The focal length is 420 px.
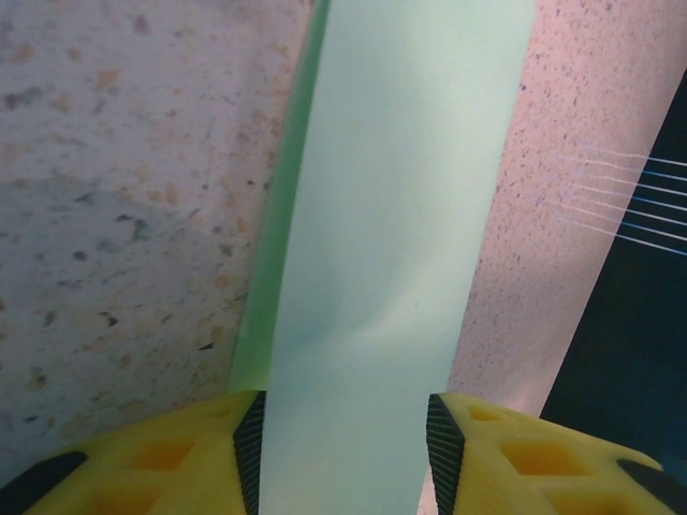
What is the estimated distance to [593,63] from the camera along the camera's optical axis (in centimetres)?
21.2

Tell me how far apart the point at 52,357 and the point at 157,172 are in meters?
0.032

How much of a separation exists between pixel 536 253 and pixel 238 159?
229 millimetres

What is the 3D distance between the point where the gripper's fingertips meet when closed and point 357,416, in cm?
4.1

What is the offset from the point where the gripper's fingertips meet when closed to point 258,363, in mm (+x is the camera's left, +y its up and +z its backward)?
(21, 10, -1)

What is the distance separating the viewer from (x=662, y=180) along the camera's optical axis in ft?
1.757

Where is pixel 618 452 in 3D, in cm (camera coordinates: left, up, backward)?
(-4.2, -3.0, -6.3)

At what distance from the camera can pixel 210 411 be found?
7.7 cm

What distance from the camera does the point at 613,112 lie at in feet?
0.933

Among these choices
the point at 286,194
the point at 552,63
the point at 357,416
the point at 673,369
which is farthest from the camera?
the point at 673,369

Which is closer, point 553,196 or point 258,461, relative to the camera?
point 258,461

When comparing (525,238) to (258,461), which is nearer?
(258,461)

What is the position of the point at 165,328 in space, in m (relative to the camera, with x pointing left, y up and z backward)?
(0.032, -0.013, -0.075)

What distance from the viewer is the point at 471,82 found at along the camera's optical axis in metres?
0.122

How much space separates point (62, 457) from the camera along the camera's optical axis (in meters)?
0.061

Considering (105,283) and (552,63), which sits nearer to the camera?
(105,283)

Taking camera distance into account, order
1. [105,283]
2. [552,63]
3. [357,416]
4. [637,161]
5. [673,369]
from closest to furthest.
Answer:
1. [105,283]
2. [357,416]
3. [552,63]
4. [637,161]
5. [673,369]

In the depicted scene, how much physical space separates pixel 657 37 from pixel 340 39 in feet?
1.133

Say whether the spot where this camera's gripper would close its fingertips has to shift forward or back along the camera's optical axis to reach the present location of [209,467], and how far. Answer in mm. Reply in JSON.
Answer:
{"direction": "back", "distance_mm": 34}

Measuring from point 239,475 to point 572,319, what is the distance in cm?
51.7

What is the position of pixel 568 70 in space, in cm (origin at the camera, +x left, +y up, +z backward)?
(-10.2, 8.5, -18.8)

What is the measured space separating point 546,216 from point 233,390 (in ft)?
0.713

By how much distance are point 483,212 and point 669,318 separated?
0.538 metres

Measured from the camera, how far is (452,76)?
0.370ft

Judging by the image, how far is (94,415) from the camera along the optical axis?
0.070m

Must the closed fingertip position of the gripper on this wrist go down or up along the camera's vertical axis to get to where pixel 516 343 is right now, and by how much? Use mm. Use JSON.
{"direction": "down", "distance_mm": 29}

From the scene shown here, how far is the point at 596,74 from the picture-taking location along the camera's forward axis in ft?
0.734
